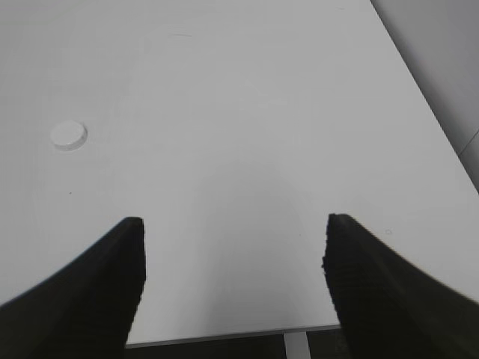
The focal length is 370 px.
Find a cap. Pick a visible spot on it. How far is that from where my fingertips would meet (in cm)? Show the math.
Where the fingertips would meet: pixel (237, 242), depth ≈ 12.1 cm
Cap: pixel (68, 134), depth ≈ 44.9 cm
Ahead = object depth - fingertip depth = 44.9 - 12.1 = 32.8 cm
Right of the fingertips ≈ -20.8 cm
Down from the fingertips ≈ -6.3 cm
Straight-line distance = sqrt(ahead^2 + right^2 + down^2) = sqrt(32.8^2 + (-20.8)^2 + (-6.3)^2) = 39.3 cm
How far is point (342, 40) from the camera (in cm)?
58.5
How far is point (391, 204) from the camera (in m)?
0.413
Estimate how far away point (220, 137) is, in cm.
46.0
